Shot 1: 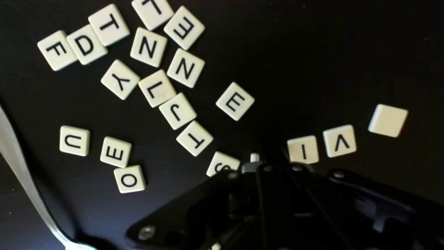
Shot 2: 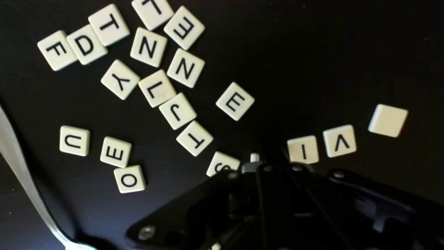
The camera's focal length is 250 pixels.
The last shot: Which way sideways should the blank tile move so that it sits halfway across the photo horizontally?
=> left
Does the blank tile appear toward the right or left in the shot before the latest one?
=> right
